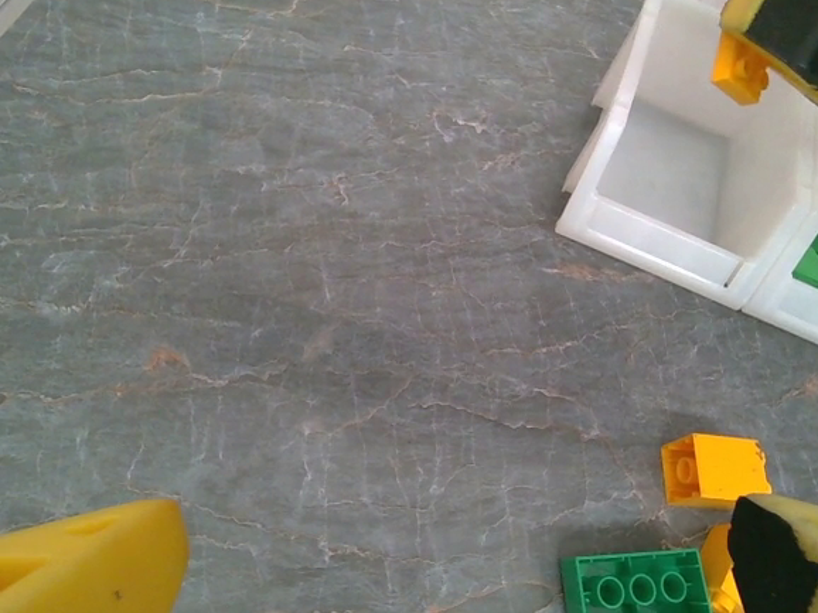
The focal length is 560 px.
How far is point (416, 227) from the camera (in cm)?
33.9
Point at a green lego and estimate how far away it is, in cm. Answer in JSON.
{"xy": [633, 591], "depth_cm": 26.2}
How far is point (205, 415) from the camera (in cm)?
26.9
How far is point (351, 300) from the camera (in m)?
0.310
